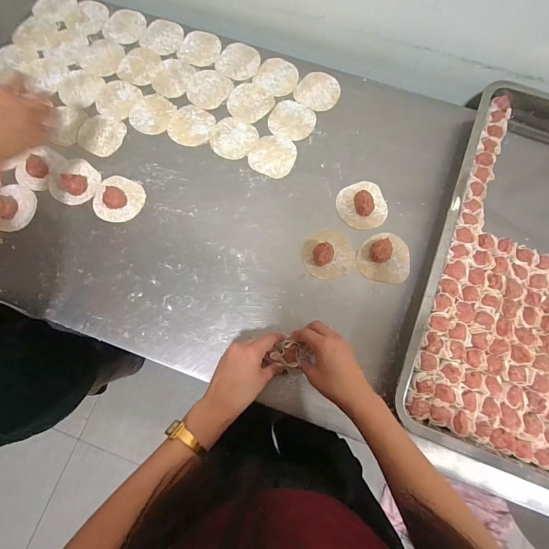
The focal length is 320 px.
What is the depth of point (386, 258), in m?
0.502
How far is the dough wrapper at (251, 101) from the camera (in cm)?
59.5
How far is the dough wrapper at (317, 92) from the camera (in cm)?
60.1
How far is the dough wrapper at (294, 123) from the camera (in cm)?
58.6
